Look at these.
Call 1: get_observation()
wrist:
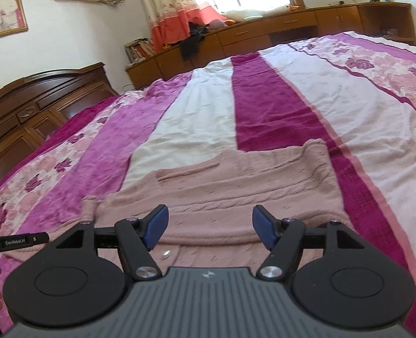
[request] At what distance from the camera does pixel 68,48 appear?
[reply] 1.38 meters
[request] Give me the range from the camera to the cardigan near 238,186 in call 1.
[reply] 0.32 meters
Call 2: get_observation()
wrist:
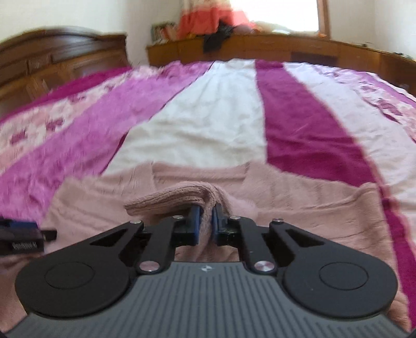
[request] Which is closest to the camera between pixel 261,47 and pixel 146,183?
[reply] pixel 146,183
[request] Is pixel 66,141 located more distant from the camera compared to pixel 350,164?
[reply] yes
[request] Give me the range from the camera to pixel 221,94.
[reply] 0.58 meters
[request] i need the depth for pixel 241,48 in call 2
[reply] 1.88 meters
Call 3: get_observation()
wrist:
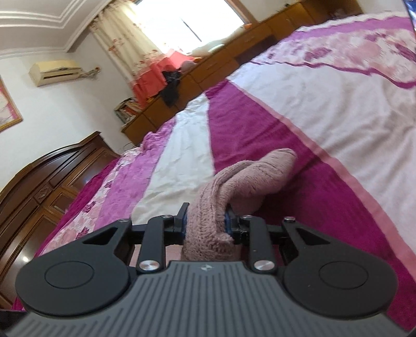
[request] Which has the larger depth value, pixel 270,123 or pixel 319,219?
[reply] pixel 270,123
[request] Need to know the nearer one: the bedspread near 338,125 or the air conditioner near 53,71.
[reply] the bedspread
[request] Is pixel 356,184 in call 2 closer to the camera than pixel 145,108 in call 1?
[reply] yes
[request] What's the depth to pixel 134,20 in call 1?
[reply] 2.19 meters
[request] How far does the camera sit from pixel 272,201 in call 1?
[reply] 0.28 meters
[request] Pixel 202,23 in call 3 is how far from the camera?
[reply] 2.24 meters
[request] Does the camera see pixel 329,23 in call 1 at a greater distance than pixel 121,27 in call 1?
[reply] no
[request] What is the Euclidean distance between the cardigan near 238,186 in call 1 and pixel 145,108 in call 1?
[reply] 0.86 meters
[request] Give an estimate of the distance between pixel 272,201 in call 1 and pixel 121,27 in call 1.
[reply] 3.02 meters
